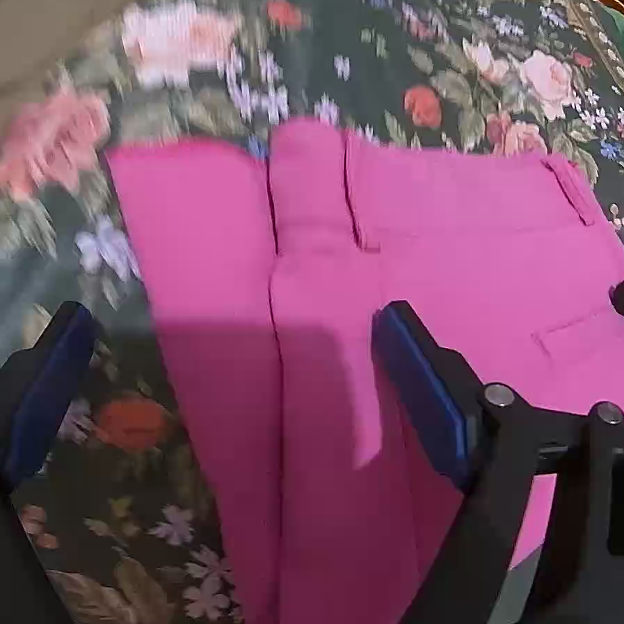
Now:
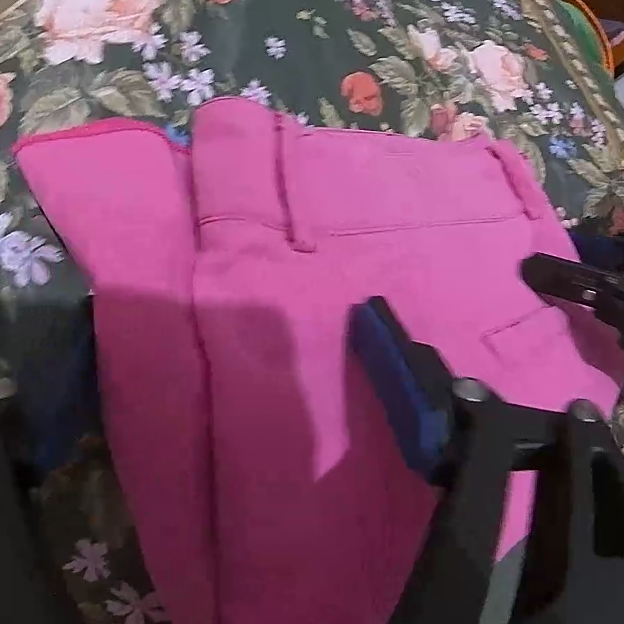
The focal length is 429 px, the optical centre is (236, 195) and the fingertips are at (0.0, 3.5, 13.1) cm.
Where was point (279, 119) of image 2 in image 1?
[347, 140]
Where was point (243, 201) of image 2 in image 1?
[316, 210]
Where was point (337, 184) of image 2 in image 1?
[403, 190]
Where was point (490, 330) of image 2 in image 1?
[543, 330]
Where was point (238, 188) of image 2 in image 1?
[311, 199]
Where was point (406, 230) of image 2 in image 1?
[466, 235]
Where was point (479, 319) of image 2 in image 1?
[534, 320]
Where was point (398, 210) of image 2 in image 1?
[459, 217]
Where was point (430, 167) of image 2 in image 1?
[487, 180]
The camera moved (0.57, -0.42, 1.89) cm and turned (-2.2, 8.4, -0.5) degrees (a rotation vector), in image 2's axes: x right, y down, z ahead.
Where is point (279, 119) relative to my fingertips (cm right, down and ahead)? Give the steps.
Same point in image 1: (347, 140)
Lens distortion: small
Corrected for the turn = (347, 140) rotated by (2.2, -8.4, 0.5) degrees = (283, 126)
Parallax in y = 126 - 119 = 7 px, too small to triangulate
Depth ≈ 14.8 cm
Right of the camera = (x - centre x) × depth / focal length = (279 - 236) × 14.8 / 429 = 1.5 cm
Down from the camera = (y - centre y) × depth / focal length = (119 - 195) × 14.8 / 429 = -2.6 cm
Offset = (right, down, depth) - fingertips = (1.5, -2.6, 14.8) - (0.0, 3.5, 13.1) = (1.5, -6.1, 1.7) cm
Between the fingers? no
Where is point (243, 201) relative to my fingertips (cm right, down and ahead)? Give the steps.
Same point in image 1: (316, 210)
Lens distortion: small
Corrected for the turn = (316, 210) rotated by (2.2, -8.4, 0.5) degrees = (252, 194)
Parallax in x = 252 - 243 = 9 px, too small to triangulate
Depth ≈ 12.5 cm
Right of the camera = (x - centre x) × depth / focal length = (243 - 236) × 12.5 / 429 = 0.2 cm
Down from the camera = (y - centre y) × depth / focal length = (201 - 195) × 12.5 / 429 = 0.2 cm
Offset = (right, down, depth) - fingertips = (0.2, 0.2, 12.5) - (0.0, 3.5, 13.1) = (0.2, -3.3, -0.6) cm
Between the fingers? no
